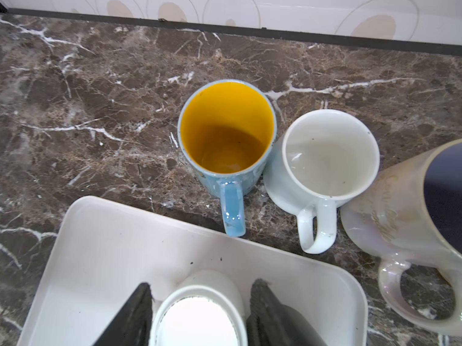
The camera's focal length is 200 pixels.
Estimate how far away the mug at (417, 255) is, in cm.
14.7
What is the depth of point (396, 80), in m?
0.28
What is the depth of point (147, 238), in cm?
27.3
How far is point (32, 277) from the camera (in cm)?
28.7
